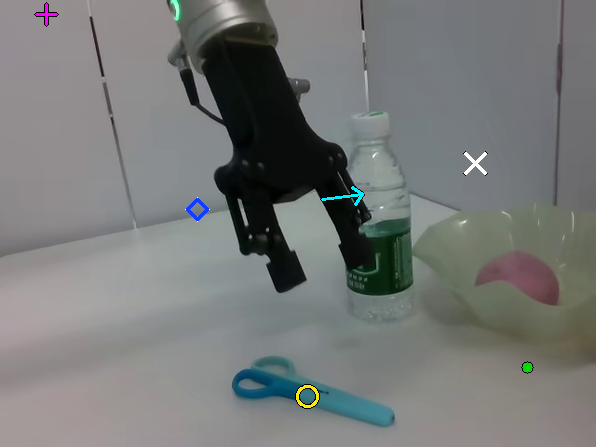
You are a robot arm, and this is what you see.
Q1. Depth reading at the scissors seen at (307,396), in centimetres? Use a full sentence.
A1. The picture puts the scissors seen at (307,396) at a depth of 38.6cm.

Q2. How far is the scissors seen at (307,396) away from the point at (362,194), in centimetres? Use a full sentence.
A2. As the crow flies, the scissors seen at (307,396) to the point at (362,194) is 16.4cm.

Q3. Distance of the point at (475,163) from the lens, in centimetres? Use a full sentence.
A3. In camera coordinates, the point at (475,163) has a depth of 71.0cm.

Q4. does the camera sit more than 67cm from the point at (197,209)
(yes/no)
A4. Yes

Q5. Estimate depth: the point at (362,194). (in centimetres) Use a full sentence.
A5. The point at (362,194) lies at roughly 45.5cm from the camera.

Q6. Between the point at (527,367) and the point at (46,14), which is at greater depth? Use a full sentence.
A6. Measured from the camera, the farther of the point at (527,367) and the point at (46,14) is the point at (46,14).

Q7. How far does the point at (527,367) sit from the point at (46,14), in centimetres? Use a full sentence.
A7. Measured point to point, the point at (46,14) and the point at (527,367) are 69.6cm apart.

